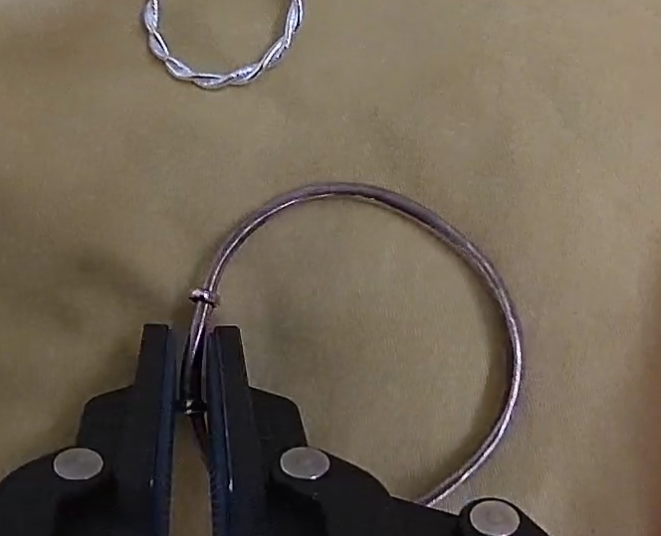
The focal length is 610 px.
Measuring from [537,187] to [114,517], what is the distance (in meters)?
0.098

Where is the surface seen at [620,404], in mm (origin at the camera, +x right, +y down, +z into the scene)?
(60, 28, 113)

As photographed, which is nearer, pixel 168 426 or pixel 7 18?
pixel 168 426

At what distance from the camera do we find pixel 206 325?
122 mm

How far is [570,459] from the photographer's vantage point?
113 mm

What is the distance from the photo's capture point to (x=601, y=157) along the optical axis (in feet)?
0.396

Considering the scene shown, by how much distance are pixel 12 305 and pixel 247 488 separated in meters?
0.079

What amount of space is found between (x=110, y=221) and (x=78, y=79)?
37 mm

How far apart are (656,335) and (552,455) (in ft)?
0.104

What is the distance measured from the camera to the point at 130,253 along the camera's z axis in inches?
4.98

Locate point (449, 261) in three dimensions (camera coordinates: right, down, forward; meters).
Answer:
(0.024, -0.001, 0.123)

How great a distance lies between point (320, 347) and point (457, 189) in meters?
0.042

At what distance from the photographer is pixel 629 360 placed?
0.375 ft

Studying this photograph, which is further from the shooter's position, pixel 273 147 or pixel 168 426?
pixel 273 147

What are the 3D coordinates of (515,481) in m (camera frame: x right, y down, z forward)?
(0.038, 0.042, 0.114)

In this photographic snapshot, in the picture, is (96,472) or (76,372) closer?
(96,472)

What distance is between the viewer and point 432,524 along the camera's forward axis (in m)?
0.077

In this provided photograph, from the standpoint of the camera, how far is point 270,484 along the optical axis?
0.257ft

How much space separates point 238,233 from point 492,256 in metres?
0.052

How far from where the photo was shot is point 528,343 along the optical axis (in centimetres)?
11.8

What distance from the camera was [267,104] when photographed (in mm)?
130
